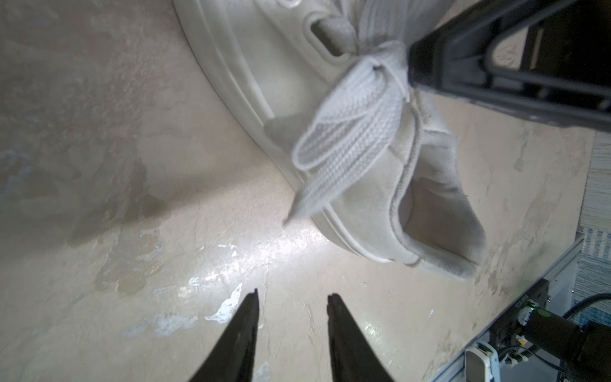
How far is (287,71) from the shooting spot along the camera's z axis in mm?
95

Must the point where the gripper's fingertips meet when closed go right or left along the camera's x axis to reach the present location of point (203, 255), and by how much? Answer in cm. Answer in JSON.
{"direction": "left", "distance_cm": 5.9}

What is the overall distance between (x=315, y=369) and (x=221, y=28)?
0.26m

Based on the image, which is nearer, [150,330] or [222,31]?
[222,31]

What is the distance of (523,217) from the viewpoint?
13.72 inches

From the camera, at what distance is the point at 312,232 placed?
0.18m

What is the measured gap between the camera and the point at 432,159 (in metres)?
0.12

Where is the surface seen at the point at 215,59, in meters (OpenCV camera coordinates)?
(-0.038, -0.058, 0.105)

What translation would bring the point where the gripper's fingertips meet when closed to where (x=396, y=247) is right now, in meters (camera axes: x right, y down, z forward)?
(0.056, -0.020, 0.019)

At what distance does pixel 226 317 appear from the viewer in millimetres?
158

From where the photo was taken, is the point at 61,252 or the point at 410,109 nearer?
the point at 410,109

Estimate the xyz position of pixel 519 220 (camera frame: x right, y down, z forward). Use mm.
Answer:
(364, 54, 342)

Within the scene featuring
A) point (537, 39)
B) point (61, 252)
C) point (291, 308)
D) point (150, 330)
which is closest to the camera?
point (537, 39)

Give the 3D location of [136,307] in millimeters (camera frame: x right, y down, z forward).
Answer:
(-96, 71, 132)

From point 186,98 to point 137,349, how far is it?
151mm

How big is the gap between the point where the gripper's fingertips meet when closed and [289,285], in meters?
0.09

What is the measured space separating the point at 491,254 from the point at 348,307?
10.65 inches

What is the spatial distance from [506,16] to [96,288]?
0.696ft

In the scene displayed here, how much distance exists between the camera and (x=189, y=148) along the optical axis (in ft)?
0.42

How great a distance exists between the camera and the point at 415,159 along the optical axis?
8.9cm

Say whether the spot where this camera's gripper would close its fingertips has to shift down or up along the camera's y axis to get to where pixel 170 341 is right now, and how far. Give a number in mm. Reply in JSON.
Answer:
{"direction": "down", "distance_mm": 48}

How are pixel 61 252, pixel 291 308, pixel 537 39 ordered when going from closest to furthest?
pixel 537 39 < pixel 61 252 < pixel 291 308

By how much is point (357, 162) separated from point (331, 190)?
15 millimetres

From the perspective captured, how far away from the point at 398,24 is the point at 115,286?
191 mm

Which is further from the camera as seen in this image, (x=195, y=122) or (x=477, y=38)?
(x=195, y=122)

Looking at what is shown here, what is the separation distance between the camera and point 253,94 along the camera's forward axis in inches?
4.04

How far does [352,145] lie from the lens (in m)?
0.08
